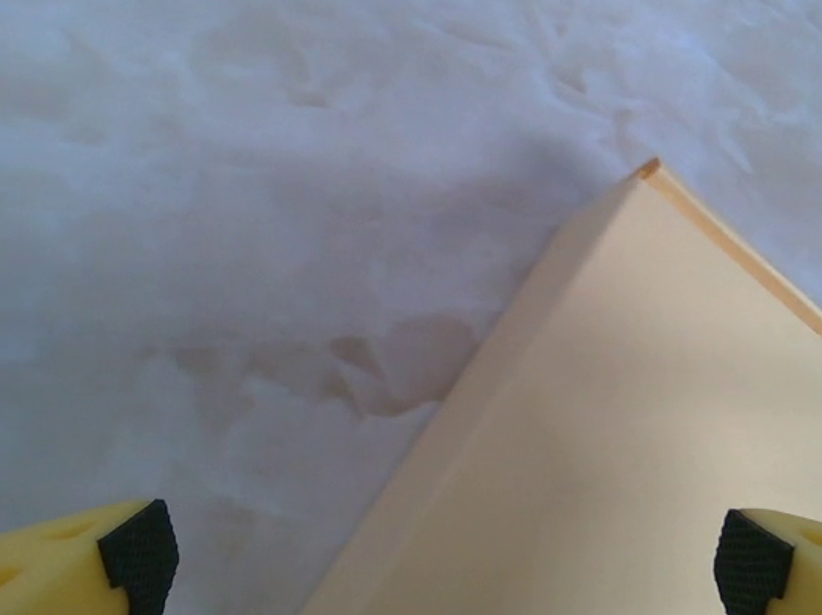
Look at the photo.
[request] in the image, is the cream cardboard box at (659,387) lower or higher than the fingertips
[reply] higher
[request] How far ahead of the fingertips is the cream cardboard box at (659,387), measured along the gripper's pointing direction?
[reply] approx. 4.2 cm
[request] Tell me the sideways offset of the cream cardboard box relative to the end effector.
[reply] 4.6 cm to the right
